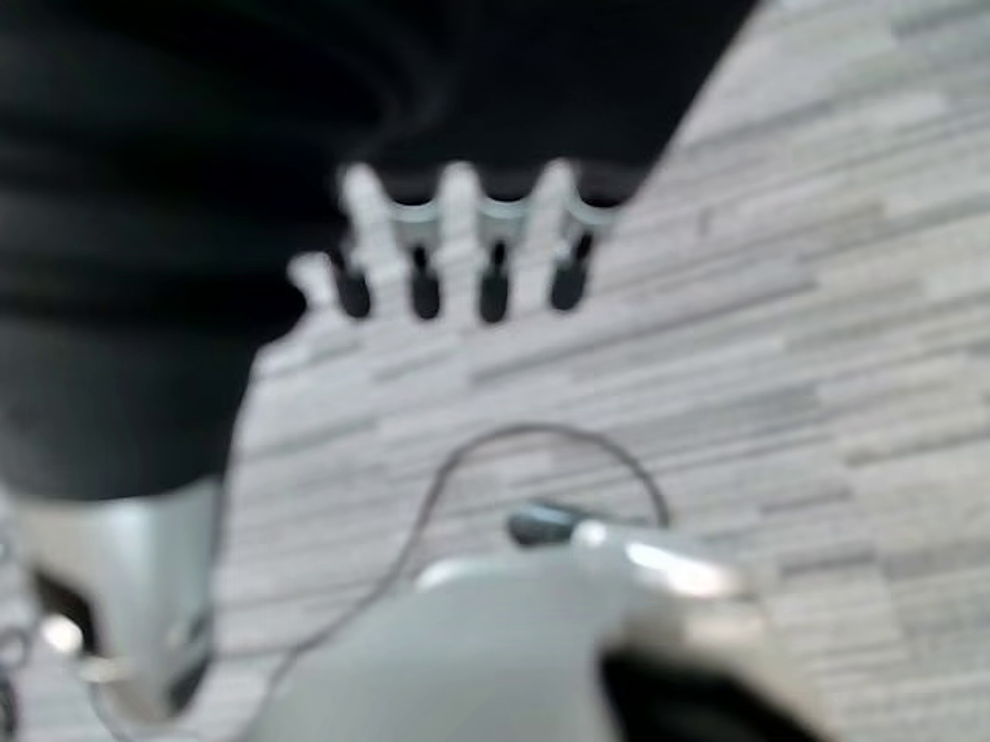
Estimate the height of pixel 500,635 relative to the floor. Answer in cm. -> 51
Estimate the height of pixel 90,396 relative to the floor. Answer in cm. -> 58
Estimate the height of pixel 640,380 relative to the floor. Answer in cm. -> 0
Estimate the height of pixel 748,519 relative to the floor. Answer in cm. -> 0
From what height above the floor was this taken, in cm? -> 65
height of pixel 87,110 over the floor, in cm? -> 62
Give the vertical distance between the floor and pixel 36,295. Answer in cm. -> 60
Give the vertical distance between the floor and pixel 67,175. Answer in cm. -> 62
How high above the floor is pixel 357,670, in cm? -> 53
